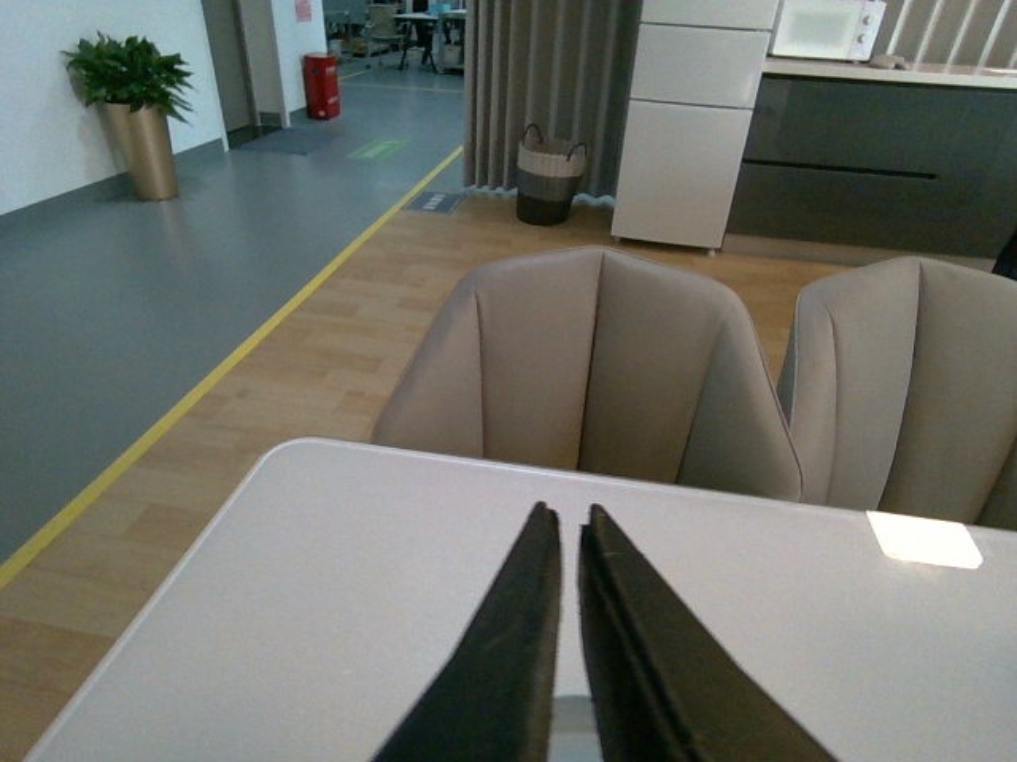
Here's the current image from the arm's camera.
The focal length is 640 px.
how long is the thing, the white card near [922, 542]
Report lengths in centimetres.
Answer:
9.8cm.
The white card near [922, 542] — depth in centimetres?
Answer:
61.9cm.
